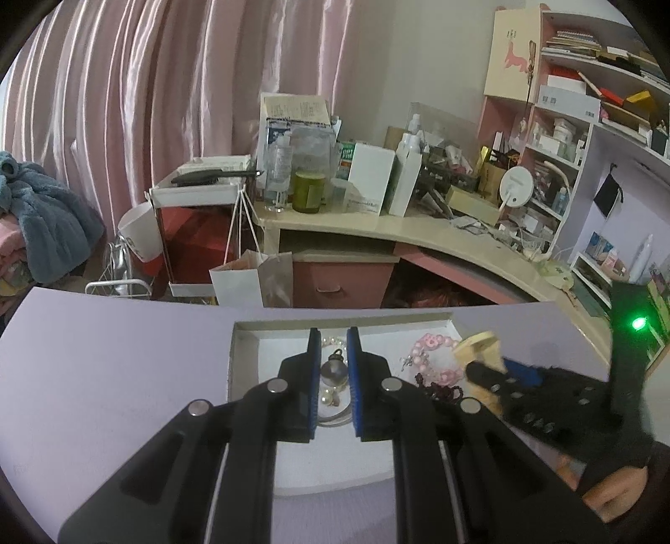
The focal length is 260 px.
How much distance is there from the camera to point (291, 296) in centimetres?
67.7

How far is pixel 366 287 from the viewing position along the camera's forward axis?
2.552 feet

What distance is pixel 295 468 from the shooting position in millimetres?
175

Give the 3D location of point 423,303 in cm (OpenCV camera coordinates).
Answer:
(37.0, 12.4, 101.0)

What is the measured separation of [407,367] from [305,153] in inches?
21.20

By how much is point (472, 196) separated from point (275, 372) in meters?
0.907

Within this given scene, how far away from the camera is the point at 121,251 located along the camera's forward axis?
21.53 inches

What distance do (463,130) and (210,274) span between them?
1.116 m

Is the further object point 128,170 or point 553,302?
point 128,170

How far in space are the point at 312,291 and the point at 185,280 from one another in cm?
35.3

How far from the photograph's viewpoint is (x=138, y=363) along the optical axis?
0.217m

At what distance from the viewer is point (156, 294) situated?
58.4 cm

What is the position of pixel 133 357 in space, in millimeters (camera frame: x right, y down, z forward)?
(-234, 98, 220)

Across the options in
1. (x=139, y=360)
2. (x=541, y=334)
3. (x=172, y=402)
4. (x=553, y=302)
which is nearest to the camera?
(x=172, y=402)

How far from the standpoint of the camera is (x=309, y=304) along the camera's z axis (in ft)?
2.480

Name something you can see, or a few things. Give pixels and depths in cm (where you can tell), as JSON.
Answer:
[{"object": "little round silver pendant", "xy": [333, 369], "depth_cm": 11.9}, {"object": "lavender counter", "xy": [116, 359]}]

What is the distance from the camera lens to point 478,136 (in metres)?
0.943

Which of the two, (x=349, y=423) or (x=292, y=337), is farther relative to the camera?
(x=292, y=337)
